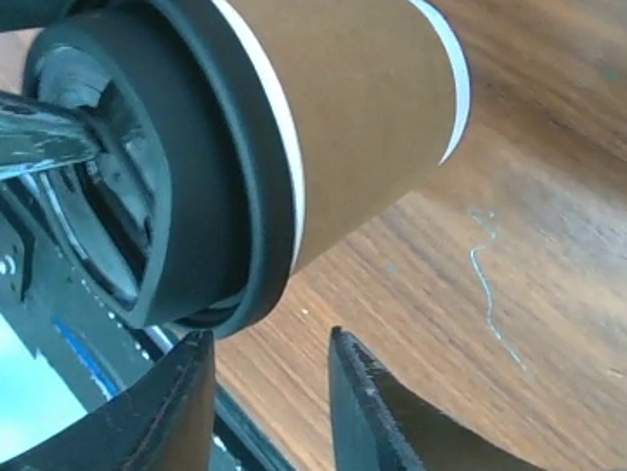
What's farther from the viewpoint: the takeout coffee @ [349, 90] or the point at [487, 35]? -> I think the point at [487, 35].
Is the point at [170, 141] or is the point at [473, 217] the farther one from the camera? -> The farther one is the point at [473, 217].
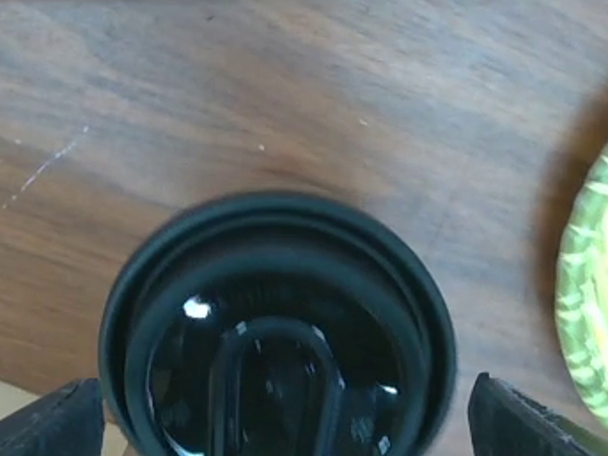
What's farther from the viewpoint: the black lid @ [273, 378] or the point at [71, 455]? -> I think the black lid @ [273, 378].
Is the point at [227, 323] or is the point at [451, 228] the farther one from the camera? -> The farther one is the point at [451, 228].
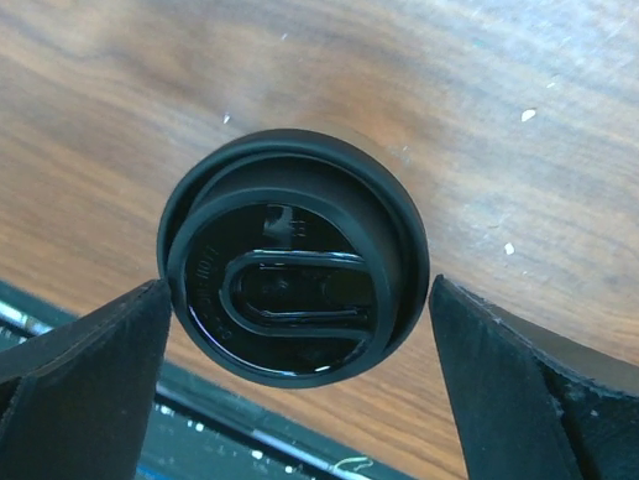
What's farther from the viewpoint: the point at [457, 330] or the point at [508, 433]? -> I think the point at [457, 330].
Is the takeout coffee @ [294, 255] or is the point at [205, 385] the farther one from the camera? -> The farther one is the point at [205, 385].
